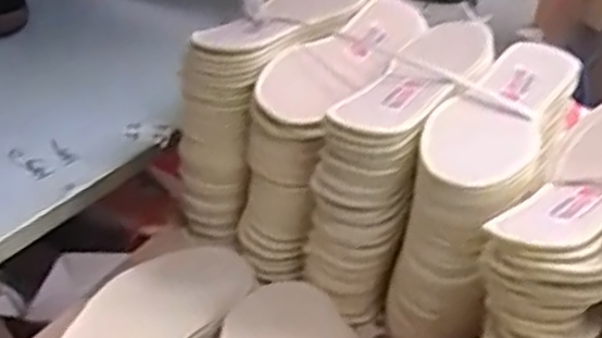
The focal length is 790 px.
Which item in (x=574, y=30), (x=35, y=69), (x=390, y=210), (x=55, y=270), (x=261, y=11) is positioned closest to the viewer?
(x=390, y=210)

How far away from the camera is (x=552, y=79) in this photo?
0.630 metres

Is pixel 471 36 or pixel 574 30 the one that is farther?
pixel 574 30

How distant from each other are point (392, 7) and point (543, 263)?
36.1 centimetres

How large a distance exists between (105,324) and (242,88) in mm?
197

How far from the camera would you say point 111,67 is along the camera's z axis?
0.888 meters

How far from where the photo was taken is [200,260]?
0.616 m

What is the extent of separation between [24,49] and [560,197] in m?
0.606

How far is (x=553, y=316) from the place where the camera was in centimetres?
46.6

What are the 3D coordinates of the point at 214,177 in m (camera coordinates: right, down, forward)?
(-0.072, 0.007, 0.651)

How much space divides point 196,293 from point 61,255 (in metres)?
0.699

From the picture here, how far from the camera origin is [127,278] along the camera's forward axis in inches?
23.47

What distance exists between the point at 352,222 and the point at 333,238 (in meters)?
0.029

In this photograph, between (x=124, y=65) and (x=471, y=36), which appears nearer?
(x=471, y=36)

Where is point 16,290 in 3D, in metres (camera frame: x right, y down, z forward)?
(-0.443, 0.190, 1.219)

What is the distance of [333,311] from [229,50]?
0.699 feet

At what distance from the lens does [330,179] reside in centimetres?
56.9

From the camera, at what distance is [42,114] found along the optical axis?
912mm

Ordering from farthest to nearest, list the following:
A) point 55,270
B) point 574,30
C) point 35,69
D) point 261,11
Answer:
point 574,30 → point 55,270 → point 35,69 → point 261,11

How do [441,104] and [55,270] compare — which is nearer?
[441,104]

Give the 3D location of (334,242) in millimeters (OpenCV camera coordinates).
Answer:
(25, 56, 598)

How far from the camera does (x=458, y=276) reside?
54.9 cm

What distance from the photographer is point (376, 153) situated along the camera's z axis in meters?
0.547
